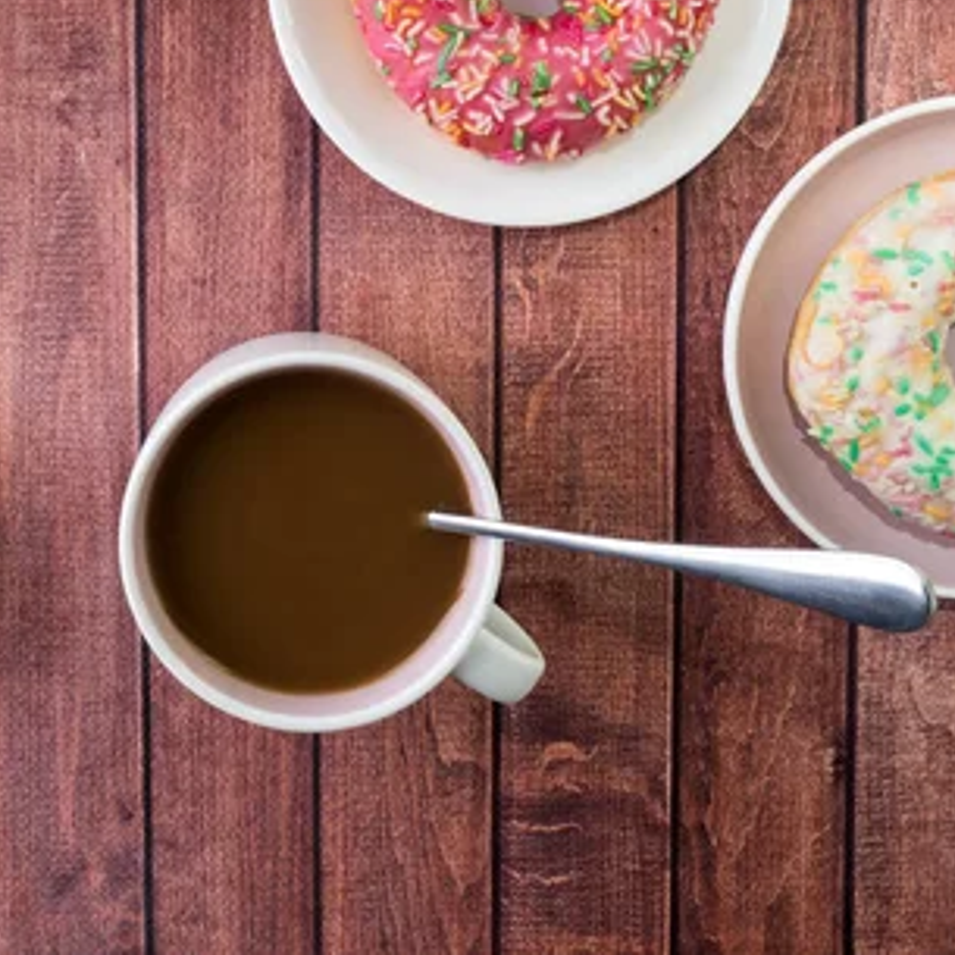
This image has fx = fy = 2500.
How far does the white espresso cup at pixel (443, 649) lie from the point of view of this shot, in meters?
About 0.540 metres.

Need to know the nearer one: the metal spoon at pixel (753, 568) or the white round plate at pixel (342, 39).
The metal spoon is nearer the lens.

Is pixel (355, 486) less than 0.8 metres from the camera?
yep

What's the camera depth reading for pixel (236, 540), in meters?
It's about 0.556 metres away.

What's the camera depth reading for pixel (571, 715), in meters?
I'd estimate 0.613 metres.

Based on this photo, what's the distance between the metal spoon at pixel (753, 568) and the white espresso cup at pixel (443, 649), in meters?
I get 0.070 metres.

